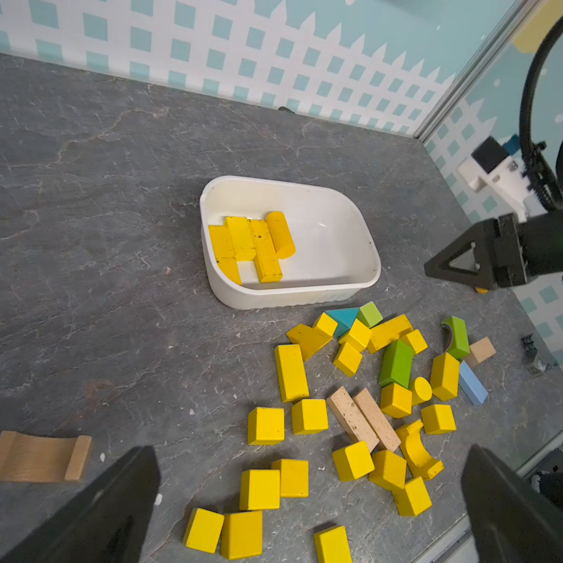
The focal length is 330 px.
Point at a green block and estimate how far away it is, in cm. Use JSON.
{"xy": [398, 353], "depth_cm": 45.3}
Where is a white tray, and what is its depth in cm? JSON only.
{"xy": [333, 266], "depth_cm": 51.5}
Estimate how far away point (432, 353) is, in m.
0.525
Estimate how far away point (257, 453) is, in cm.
33.9
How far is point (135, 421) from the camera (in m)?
0.305
